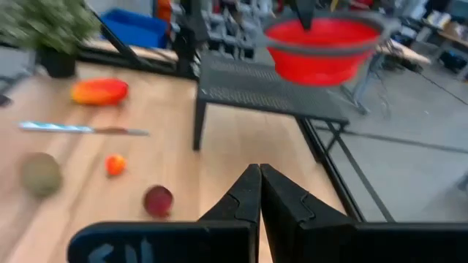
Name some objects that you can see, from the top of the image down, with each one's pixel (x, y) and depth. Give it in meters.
blue plastic bin: [133, 28], 2.029 m
potted green plant: [55, 29], 0.476 m
knife: [27, 126], 0.442 m
small orange-red fruit: [115, 164], 0.409 m
brown kiwi: [41, 174], 0.338 m

